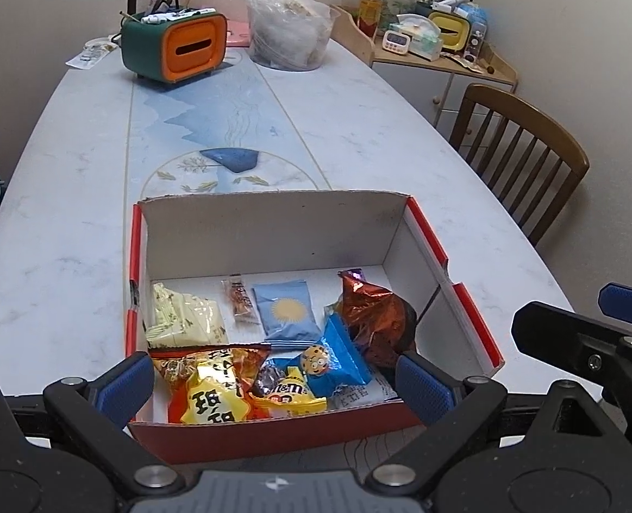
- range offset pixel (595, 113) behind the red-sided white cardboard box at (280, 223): 0.550 m
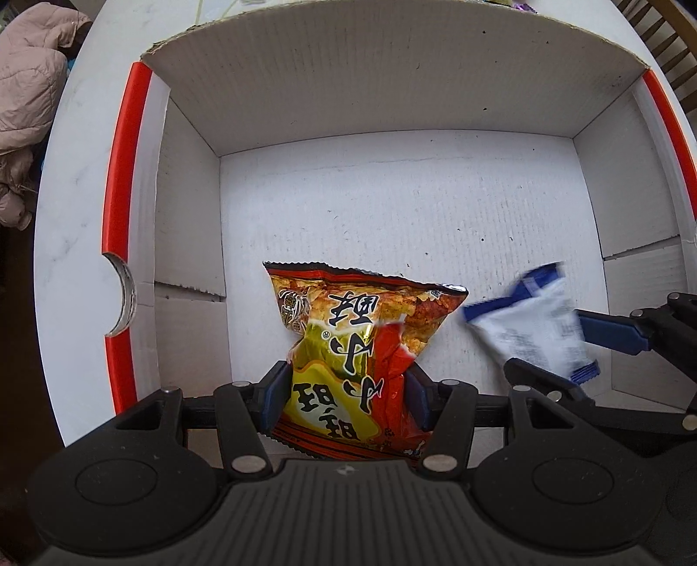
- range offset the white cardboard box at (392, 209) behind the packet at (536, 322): 0.029 m
